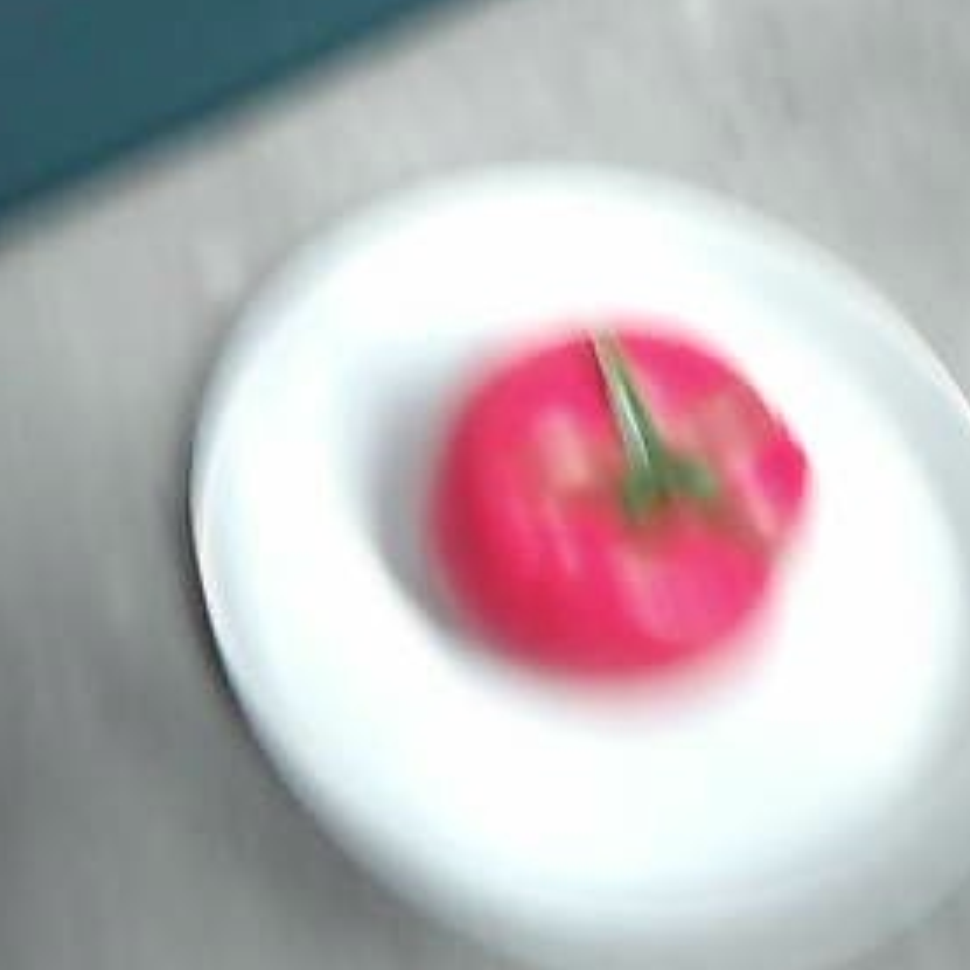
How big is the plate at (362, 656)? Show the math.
Actual span ~ 20.7 cm
Edge pixels: (420, 186), (812, 969)
Span in pixels = sqrt((812 - 420)**2 + (969 - 186)**2) = 876 px
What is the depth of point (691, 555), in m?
0.307
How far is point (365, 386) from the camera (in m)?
0.367
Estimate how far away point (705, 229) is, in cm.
39.5
